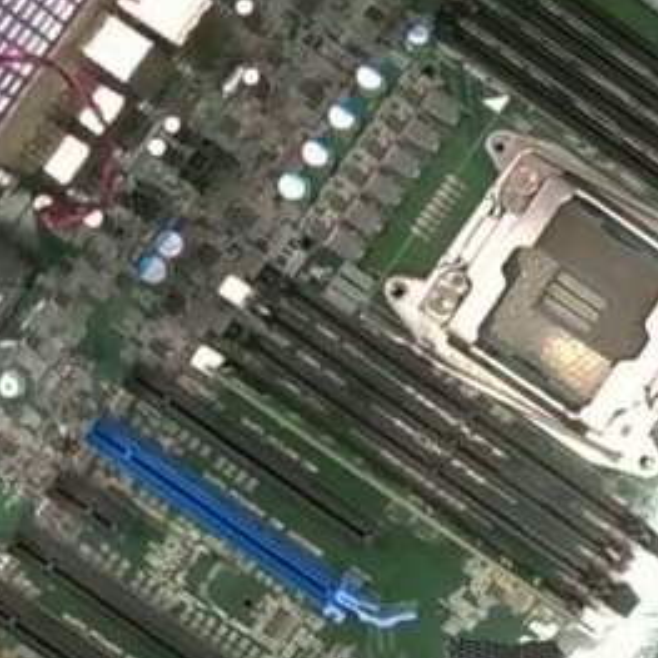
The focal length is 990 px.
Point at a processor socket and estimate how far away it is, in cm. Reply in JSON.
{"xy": [574, 298], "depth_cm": 31.2}
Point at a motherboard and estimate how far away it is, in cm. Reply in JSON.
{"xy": [474, 316], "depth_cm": 30.5}
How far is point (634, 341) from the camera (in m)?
0.31
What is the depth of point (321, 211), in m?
0.31
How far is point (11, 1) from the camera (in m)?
0.24
